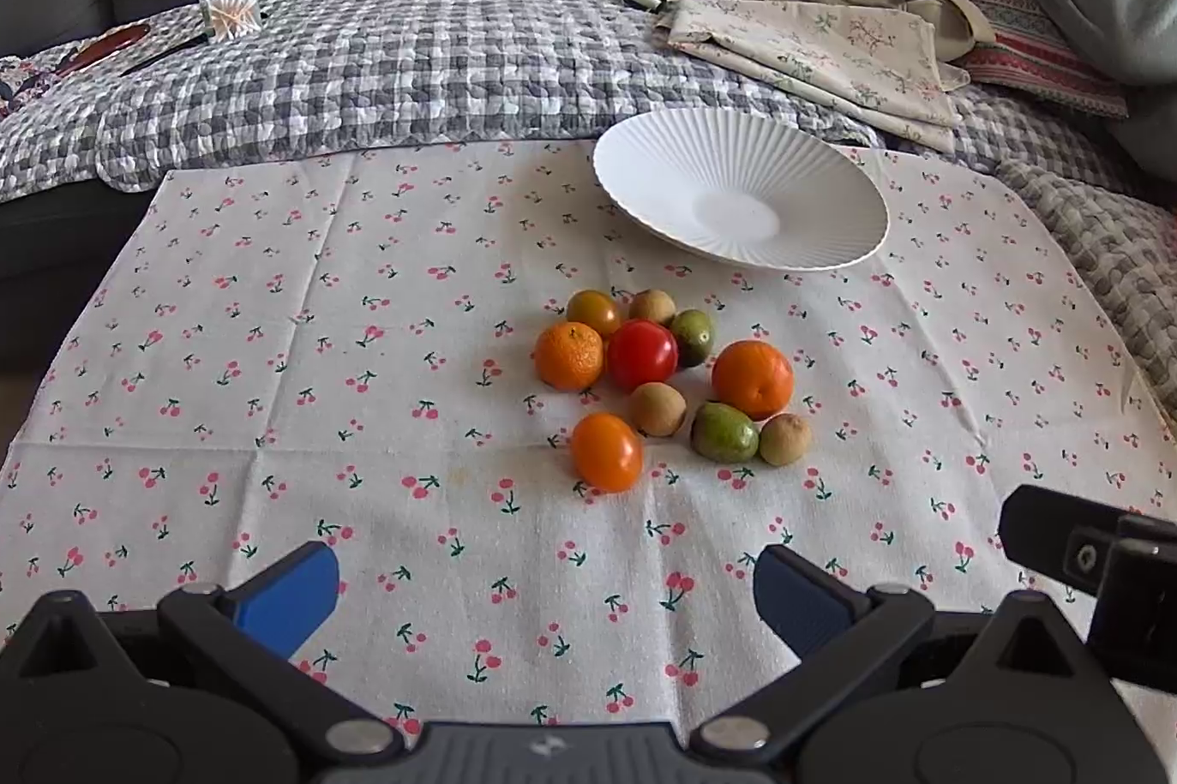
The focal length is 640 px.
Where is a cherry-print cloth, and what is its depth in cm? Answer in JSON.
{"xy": [299, 354], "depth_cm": 35.9}
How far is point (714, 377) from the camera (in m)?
0.325
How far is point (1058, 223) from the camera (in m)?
0.429
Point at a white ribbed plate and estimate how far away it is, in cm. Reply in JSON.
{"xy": [733, 188], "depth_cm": 46.7}
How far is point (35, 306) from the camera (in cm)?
57.7
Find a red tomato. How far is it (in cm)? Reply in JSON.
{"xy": [642, 350], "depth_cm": 32.8}
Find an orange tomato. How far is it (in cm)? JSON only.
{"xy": [604, 446], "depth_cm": 29.1}
